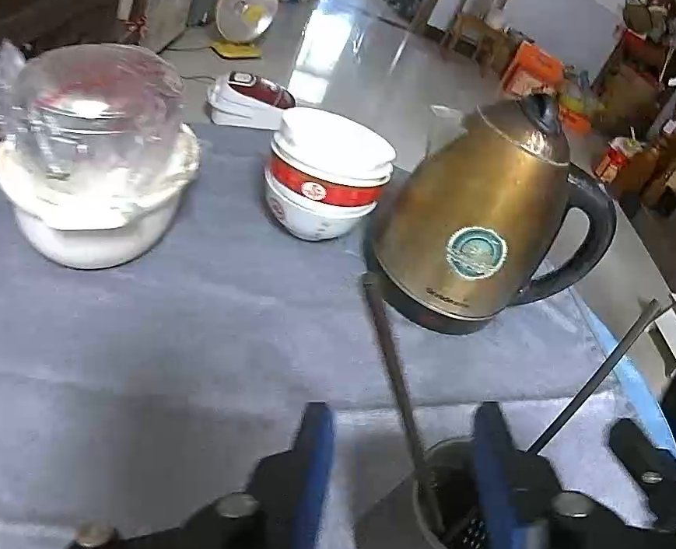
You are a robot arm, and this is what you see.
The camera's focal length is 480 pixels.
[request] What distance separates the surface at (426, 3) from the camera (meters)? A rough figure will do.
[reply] Approximately 3.85 m.
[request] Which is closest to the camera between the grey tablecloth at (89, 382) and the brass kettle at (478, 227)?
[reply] The grey tablecloth is closer.
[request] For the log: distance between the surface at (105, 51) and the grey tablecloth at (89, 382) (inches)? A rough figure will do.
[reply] Approximately 10 in.
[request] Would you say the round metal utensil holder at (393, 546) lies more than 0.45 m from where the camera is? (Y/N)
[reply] N
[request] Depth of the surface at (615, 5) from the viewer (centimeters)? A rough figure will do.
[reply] The surface at (615, 5) sits about 353 cm away.
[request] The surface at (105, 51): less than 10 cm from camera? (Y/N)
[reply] N
